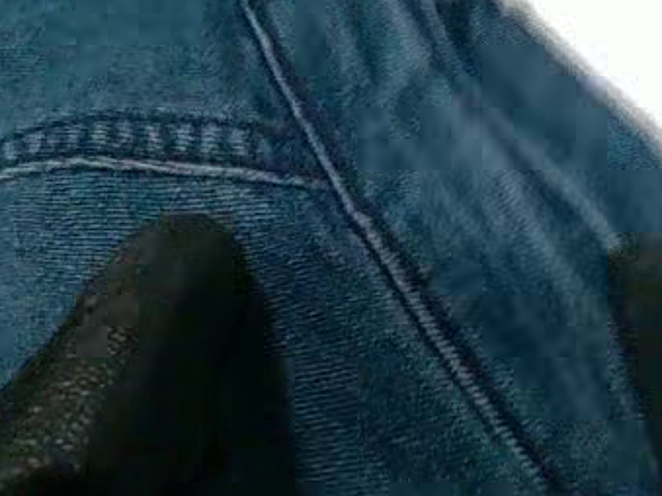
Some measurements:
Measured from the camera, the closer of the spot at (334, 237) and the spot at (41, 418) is the spot at (41, 418).
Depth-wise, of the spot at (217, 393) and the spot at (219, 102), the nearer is the spot at (217, 393).
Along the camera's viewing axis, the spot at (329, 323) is 101 mm out.
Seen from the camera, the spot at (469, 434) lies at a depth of 93 mm.
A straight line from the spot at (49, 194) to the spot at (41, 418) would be 60 mm long.
